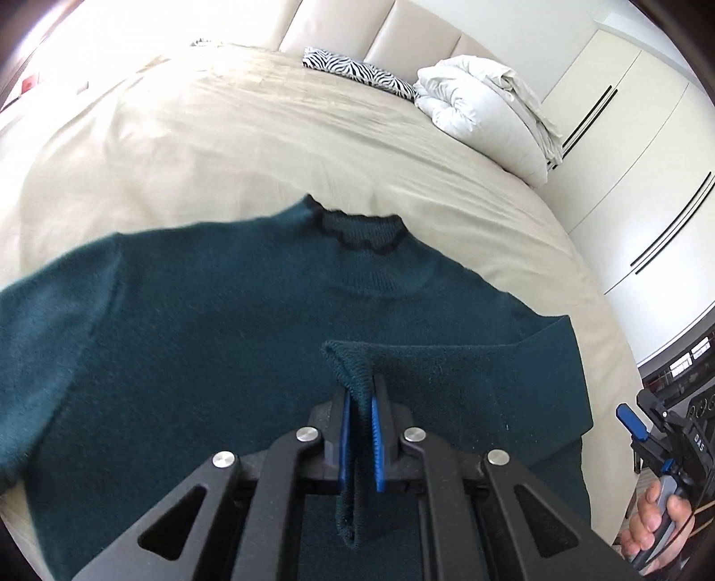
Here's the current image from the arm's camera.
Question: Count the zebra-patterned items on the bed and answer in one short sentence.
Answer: There is one zebra-patterned item on the bed.

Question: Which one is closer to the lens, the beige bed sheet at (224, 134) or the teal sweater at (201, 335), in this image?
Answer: The teal sweater.

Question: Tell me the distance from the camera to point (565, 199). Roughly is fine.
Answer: 54 in.

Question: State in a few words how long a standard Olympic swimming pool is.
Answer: 50 metres long

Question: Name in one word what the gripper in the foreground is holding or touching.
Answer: Sweater

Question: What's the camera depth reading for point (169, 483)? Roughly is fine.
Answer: 3 in.

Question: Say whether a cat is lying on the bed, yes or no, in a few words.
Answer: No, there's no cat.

